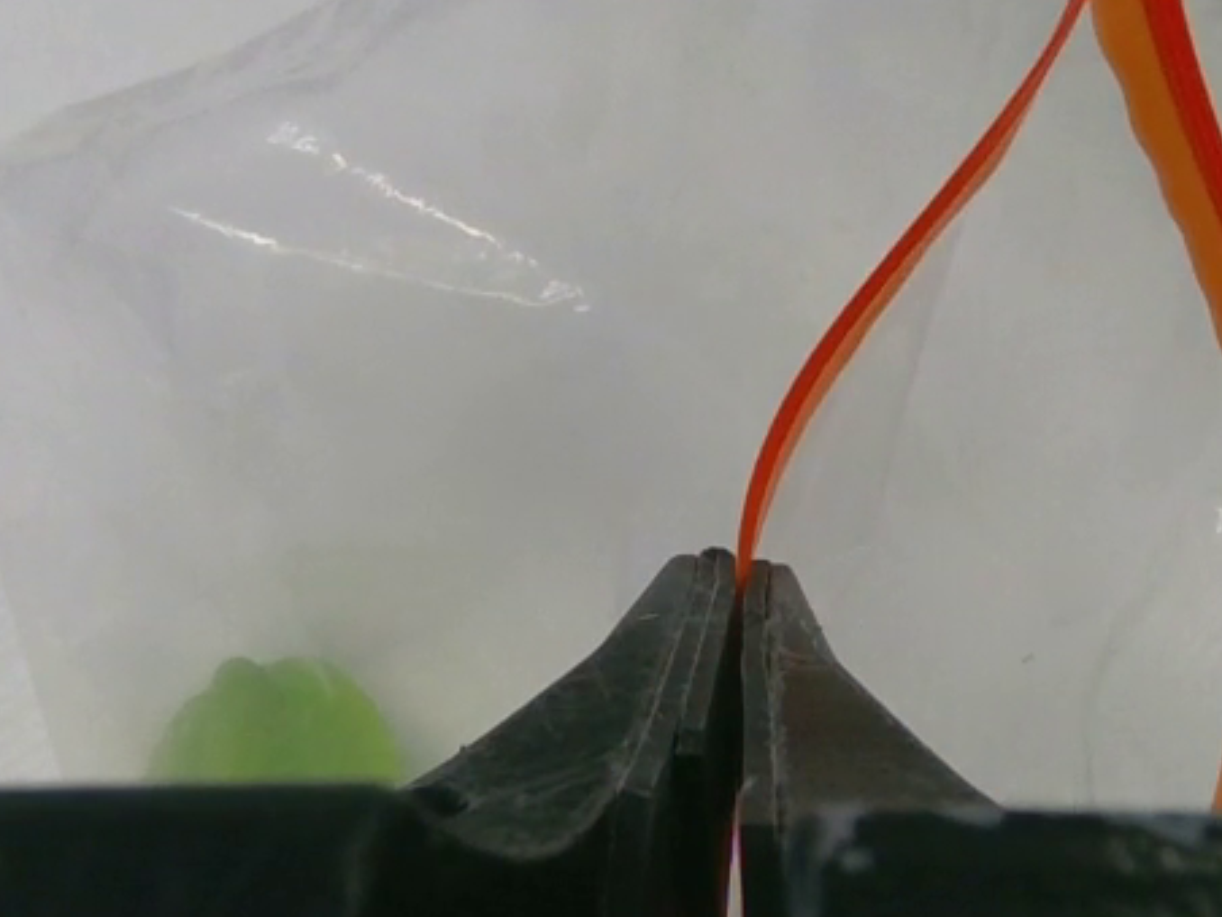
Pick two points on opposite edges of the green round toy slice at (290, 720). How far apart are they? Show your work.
True span ≈ 5.4 cm
Edge pixels: (171, 720), (385, 720)
Apparent span = 385 − 171 = 214 px
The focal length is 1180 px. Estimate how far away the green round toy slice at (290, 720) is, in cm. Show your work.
Depth = focal length × true span ÷ apparent span = 1180 × 5.4 ÷ 214 = 29.8 cm
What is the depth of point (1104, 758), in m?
0.361
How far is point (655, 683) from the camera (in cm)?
10.1
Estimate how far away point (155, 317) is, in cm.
34.1
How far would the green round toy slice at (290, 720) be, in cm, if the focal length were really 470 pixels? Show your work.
Depth = focal length × true span ÷ apparent span = 470 × 5.4 ÷ 214 = 11.9 cm
